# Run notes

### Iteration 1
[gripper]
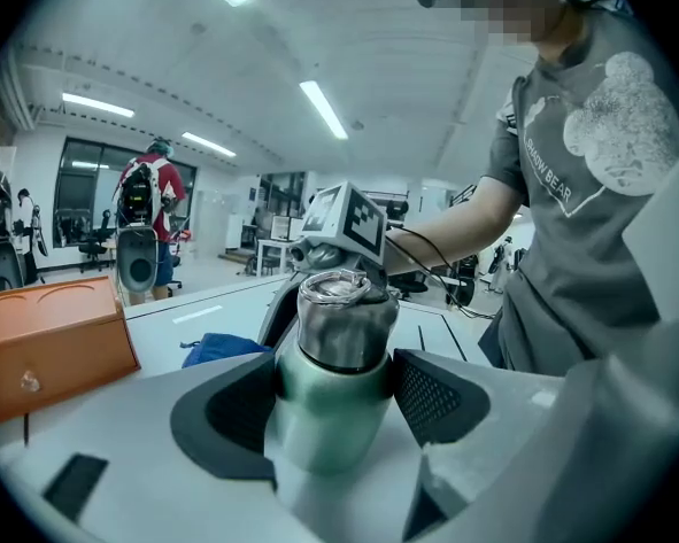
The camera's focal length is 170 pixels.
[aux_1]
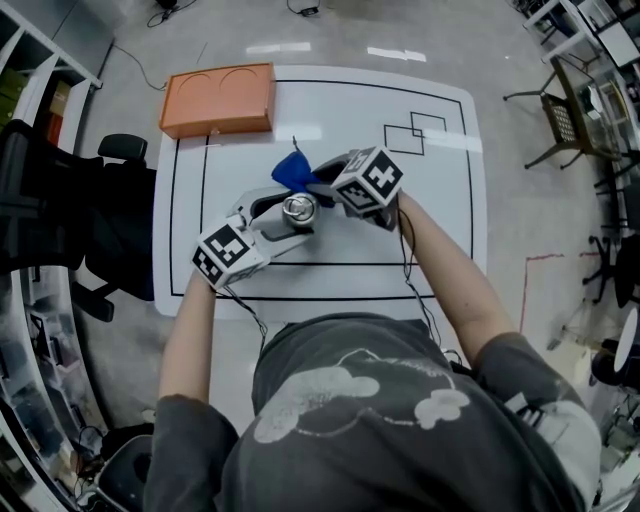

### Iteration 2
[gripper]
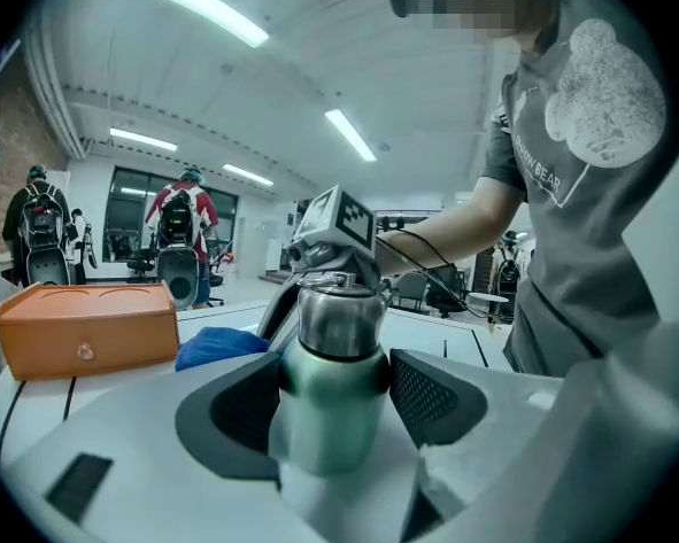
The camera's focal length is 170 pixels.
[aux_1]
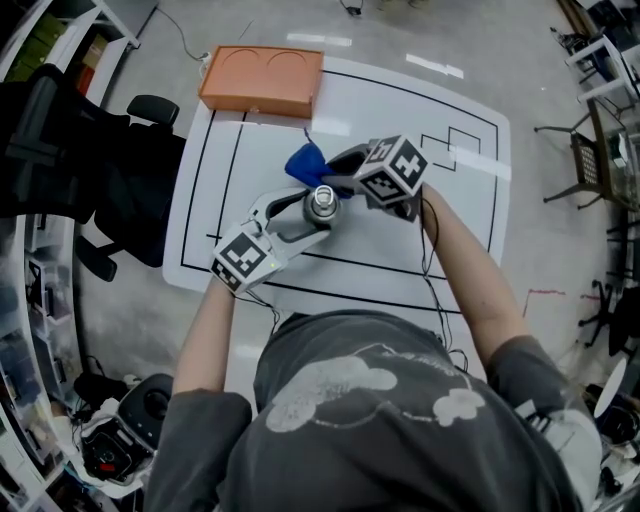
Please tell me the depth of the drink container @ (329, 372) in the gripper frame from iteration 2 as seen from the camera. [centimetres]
The depth is 7 cm.
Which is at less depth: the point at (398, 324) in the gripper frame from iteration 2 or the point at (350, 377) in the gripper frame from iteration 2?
The closer one is the point at (350, 377) in the gripper frame from iteration 2.
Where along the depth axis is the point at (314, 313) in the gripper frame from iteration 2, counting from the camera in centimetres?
Maybe 7 cm.
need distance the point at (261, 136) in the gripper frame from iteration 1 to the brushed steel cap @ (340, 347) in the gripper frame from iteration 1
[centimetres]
The distance is about 422 cm.
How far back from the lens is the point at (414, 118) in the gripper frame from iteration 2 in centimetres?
I'd say 178 cm.
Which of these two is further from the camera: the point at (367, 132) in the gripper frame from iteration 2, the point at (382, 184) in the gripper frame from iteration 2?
It would be the point at (382, 184) in the gripper frame from iteration 2.
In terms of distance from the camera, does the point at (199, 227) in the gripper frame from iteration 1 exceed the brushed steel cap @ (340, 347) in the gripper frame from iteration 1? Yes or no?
yes
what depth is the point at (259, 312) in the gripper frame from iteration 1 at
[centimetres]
Estimated at 33 cm.
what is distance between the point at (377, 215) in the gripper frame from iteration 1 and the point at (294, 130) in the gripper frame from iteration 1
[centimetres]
The distance is about 363 cm.
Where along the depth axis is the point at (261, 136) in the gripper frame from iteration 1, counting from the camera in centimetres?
Roughly 280 cm.
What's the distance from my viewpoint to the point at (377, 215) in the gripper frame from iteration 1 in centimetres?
Estimated at 17 cm.
